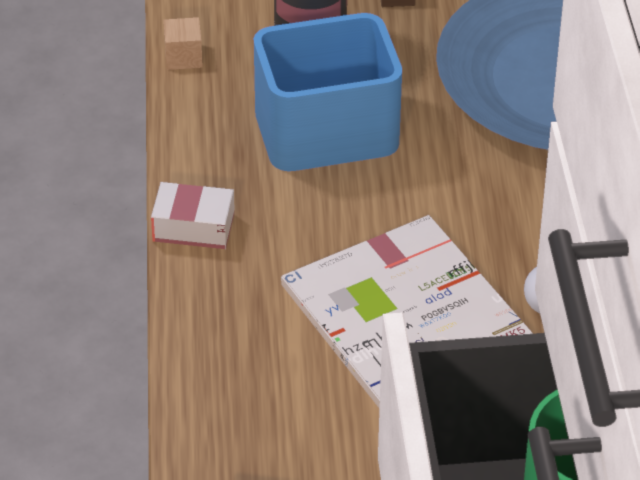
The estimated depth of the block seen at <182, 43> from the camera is 2.14 m.
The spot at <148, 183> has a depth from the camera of 2.06 m.
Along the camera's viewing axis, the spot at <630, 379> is 1.12 m out.
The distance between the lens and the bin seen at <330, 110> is 2.03 m.
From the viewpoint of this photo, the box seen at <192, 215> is 1.99 m away.
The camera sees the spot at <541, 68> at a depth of 2.16 m.
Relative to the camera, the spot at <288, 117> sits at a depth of 2.03 m.
